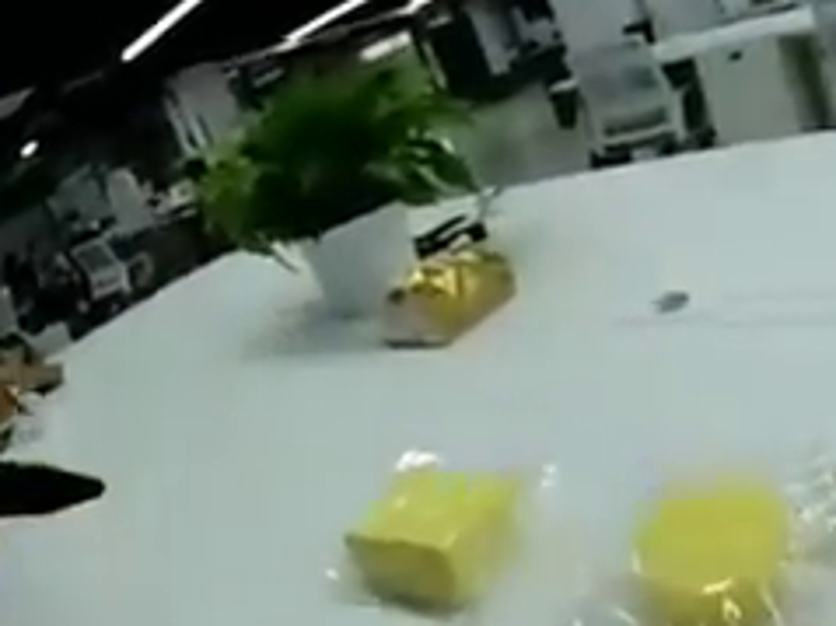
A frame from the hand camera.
Please give distance of the potted plant @ (x=330, y=166) from the square block @ (x=435, y=533). (in centimetres)
59.6 cm

Tell me the width of the square block @ (x=435, y=533) in the real world. (in centimetres)
8.7 cm

From the camera's point of view, is the potted plant or the rounder block @ (x=711, y=554) farther away?
The potted plant

Where along the depth axis is the square block @ (x=435, y=533), counting from the camera in centimetres?
39.4 cm

